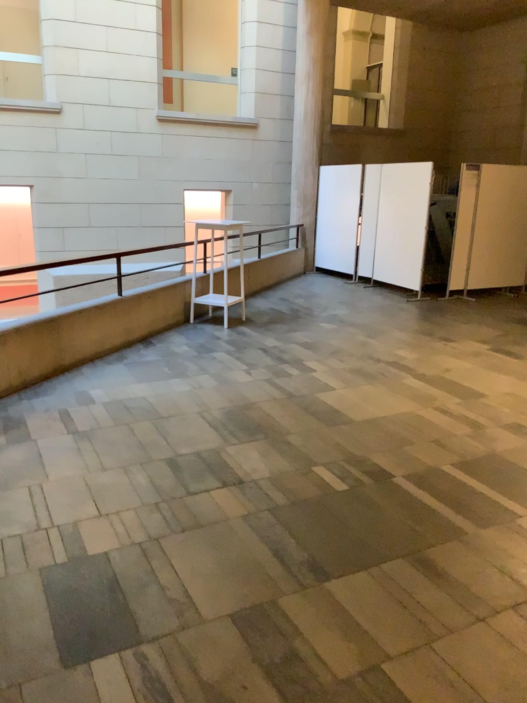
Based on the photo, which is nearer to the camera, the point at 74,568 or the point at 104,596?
the point at 104,596

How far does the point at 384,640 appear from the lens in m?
2.16

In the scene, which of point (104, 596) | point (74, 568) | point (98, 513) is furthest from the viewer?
point (98, 513)

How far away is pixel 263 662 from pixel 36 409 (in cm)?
276

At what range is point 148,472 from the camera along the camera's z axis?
3352mm

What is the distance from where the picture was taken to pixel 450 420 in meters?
4.22

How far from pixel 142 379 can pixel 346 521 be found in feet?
8.01

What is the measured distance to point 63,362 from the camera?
16.3 ft

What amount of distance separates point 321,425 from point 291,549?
1477 mm

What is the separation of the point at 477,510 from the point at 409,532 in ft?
1.49

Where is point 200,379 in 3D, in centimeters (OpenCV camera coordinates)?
(-52, 29, 487)

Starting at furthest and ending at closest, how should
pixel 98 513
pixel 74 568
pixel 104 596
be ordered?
1. pixel 98 513
2. pixel 74 568
3. pixel 104 596

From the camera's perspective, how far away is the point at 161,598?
2336 mm

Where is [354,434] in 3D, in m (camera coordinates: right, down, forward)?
(0.62, 0.61, 3.96)

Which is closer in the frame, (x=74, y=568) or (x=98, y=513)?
(x=74, y=568)

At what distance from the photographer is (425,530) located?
9.40 ft

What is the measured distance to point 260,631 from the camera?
85.8 inches

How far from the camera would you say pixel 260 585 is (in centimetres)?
243

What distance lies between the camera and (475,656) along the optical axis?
209 cm

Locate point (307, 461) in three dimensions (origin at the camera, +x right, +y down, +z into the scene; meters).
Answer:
(0.27, 0.71, 3.56)

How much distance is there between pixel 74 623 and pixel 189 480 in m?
1.16

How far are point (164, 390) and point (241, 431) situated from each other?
0.94 meters
